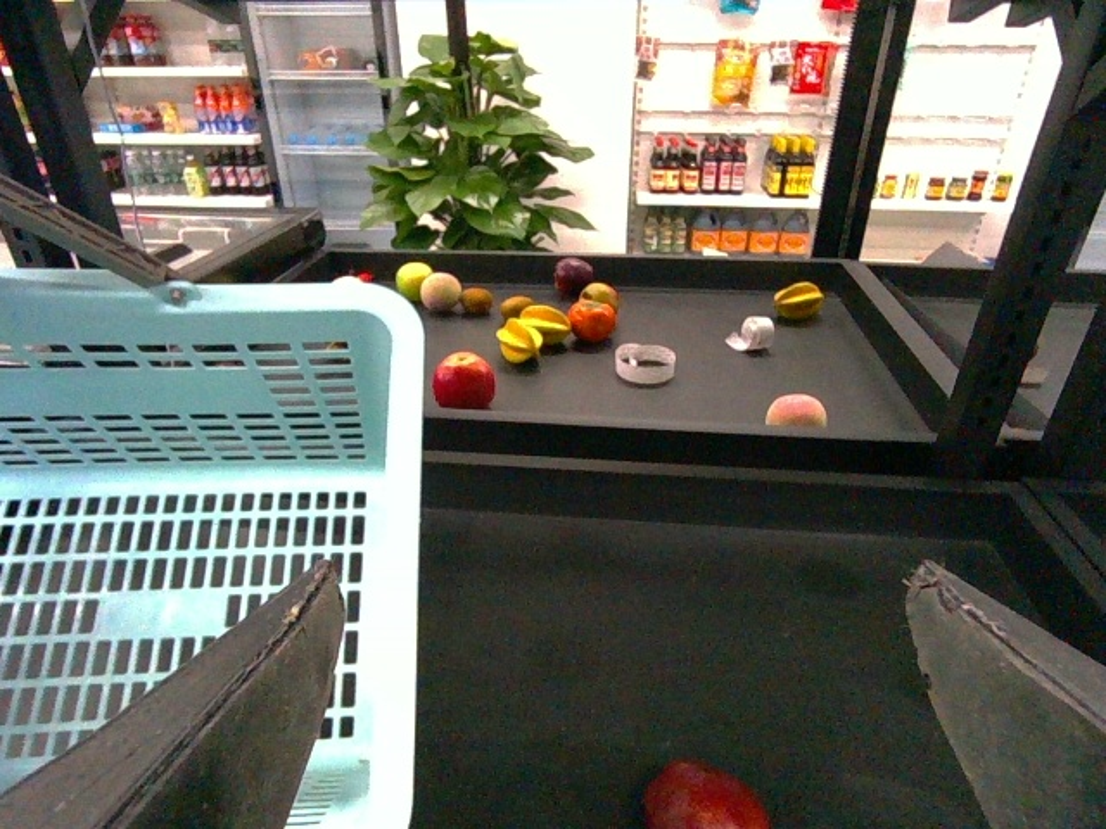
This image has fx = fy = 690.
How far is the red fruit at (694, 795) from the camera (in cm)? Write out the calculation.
Real size ~ 8.0 cm
Edge pixels: (645, 795), (756, 795)
Size in the image = 756 - 645 = 111 px
Distance = focal length * real size / size in the image = 690 * 8.0 / 111 = 49.7 cm
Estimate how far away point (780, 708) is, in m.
0.60
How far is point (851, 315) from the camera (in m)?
1.38
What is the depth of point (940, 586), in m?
0.09
